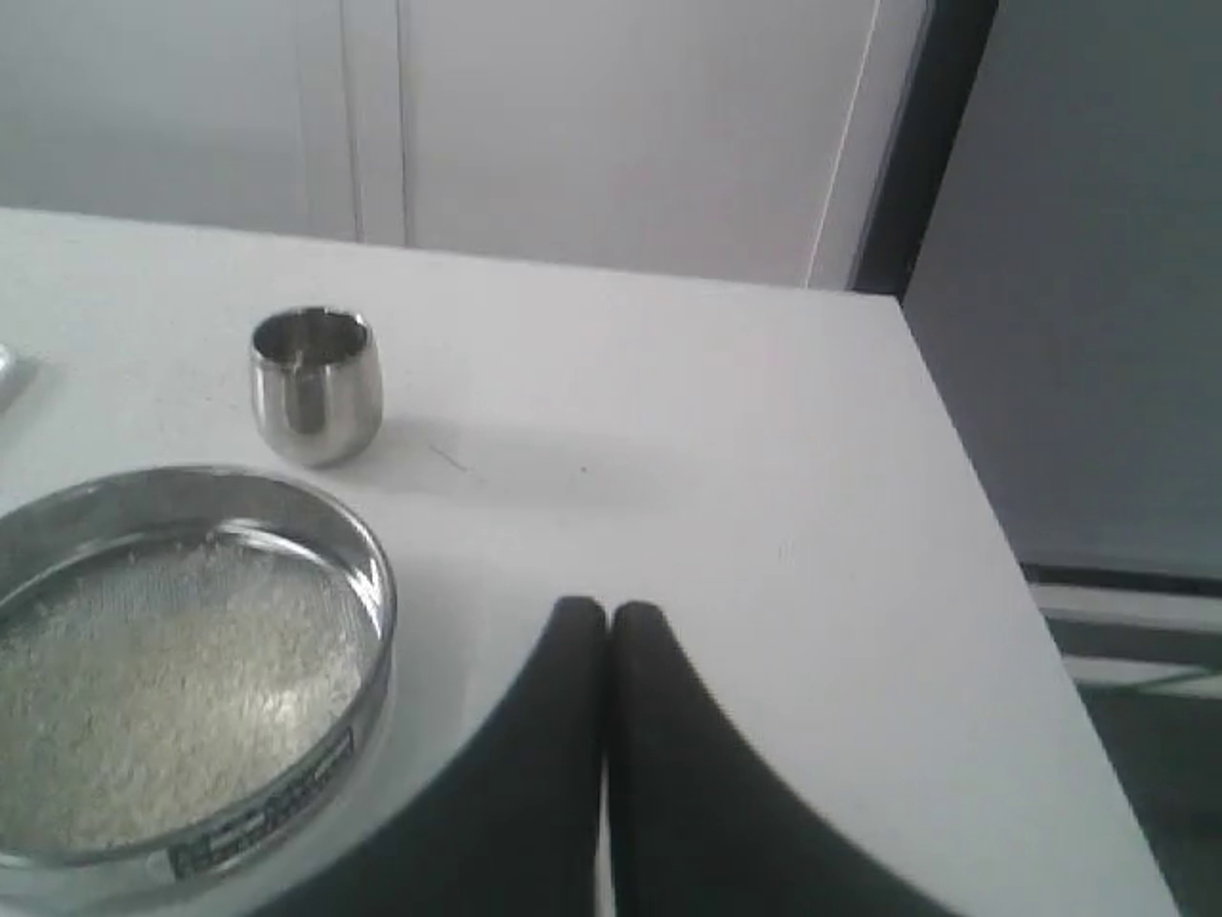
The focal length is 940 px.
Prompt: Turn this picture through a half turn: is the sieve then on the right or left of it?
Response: right

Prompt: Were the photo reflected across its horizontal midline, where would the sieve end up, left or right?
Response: left

